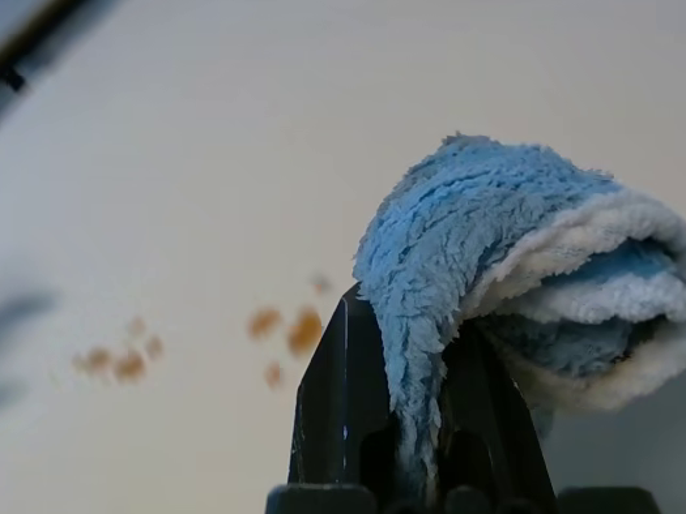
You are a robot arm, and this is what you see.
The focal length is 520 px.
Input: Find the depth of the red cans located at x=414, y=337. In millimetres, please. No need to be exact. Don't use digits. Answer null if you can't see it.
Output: null
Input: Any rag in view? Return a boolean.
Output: true
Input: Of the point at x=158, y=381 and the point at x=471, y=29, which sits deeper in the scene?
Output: the point at x=471, y=29
